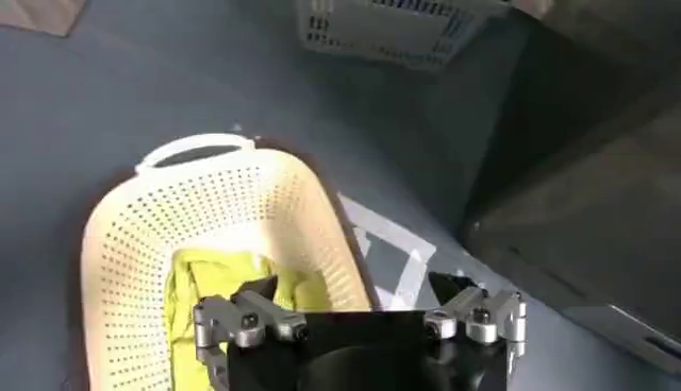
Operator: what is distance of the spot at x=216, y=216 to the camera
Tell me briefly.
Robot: Close to 58 centimetres.
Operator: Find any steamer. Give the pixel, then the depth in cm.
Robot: I can't tell, because I don't see any steamer.
